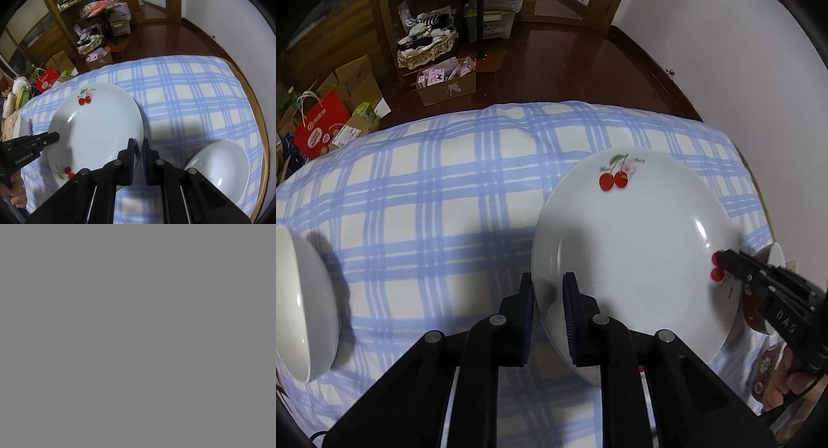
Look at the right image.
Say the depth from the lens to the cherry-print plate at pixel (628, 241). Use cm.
16.2 cm

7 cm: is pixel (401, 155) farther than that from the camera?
Yep

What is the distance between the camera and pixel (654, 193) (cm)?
17.4 cm

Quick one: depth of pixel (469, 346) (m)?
0.061 m

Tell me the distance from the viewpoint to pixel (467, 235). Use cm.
14.1 cm

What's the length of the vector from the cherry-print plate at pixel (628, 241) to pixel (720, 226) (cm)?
10.3 cm

